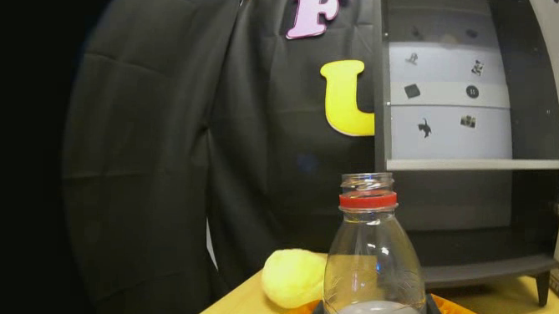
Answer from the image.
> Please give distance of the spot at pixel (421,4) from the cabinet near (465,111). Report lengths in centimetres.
Around 41.2 cm.
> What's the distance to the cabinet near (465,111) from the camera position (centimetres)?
Around 57.9 cm.
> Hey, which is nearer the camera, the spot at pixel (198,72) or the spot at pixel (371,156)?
The spot at pixel (371,156).
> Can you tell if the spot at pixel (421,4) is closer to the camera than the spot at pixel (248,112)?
Yes.
